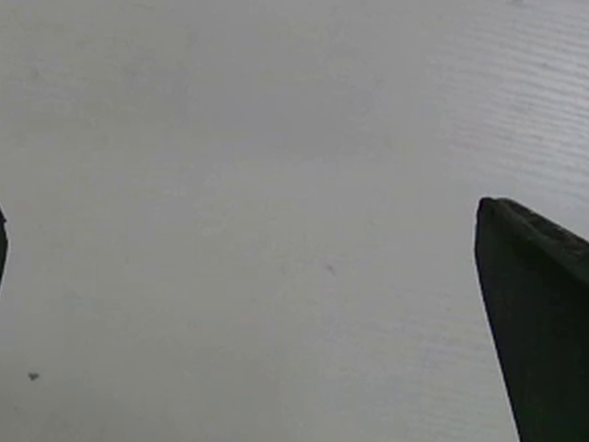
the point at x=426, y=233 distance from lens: 30.4 cm
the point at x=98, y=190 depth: 31.2 cm
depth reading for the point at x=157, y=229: 31.0 cm
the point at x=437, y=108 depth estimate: 30.6 cm
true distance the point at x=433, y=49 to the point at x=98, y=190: 14.2 cm
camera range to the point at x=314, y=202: 30.7 cm
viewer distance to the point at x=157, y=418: 30.6 cm
